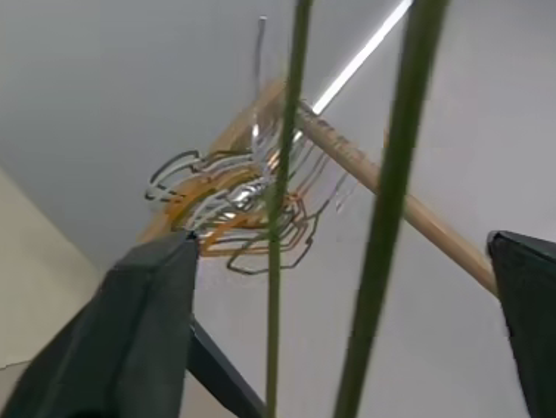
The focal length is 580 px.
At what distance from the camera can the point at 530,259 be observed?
0.296 feet

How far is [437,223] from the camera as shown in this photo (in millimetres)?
664

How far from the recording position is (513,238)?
0.100 m

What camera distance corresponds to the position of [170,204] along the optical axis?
2.109 feet

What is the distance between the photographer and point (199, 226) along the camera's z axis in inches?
25.46

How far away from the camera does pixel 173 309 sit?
0.281 feet
